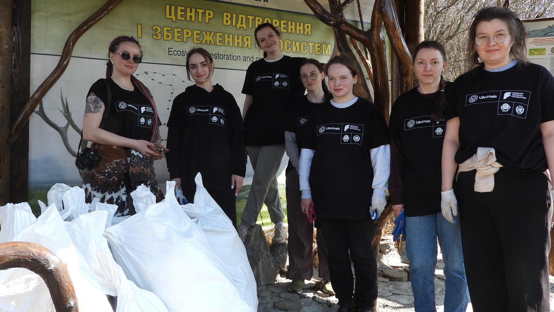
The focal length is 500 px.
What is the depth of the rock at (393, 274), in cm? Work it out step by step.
Opposite edges: (382, 272), (408, 276)
True size: about 23.3 cm
Apparent size = sqrt((408 - 382)^2 + (276 - 272)^2) = 26 px
Distance from the camera = focal length * true size / apparent size = 500 * 23.3 / 26 = 448.1 cm
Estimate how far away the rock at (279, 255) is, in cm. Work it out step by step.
Opposite edges: (279, 243), (279, 269)
True size: about 23.0 cm
Apparent size = 269 - 243 = 26 px
Distance from the camera = focal length * true size / apparent size = 500 * 23.0 / 26 = 442.3 cm
